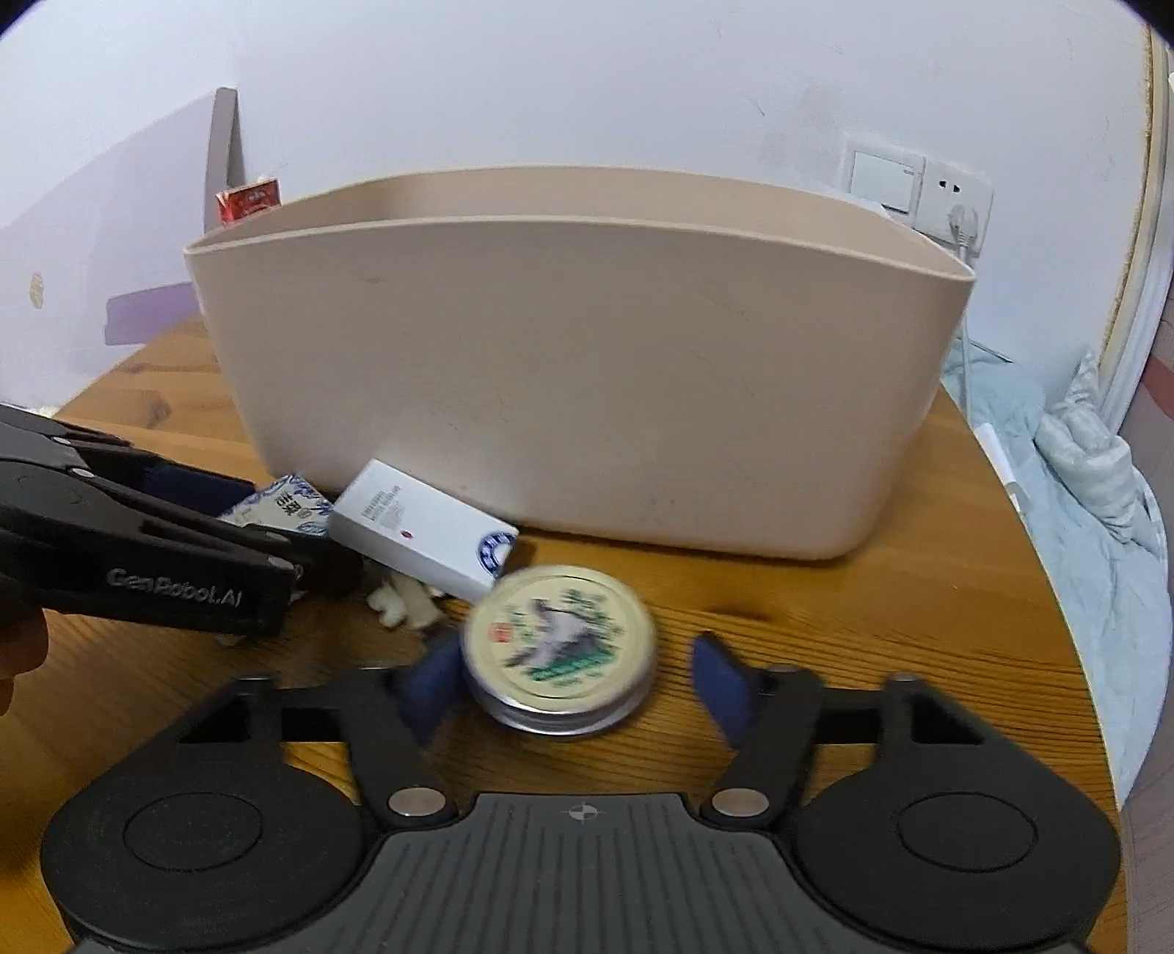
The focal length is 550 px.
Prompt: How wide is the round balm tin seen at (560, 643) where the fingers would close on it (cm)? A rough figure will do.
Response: 5

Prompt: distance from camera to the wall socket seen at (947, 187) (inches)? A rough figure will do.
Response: 16

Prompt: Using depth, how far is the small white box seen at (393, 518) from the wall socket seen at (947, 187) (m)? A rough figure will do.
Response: 0.60

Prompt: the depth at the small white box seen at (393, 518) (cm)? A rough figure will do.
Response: 17

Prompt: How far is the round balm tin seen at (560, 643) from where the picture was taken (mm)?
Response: 132

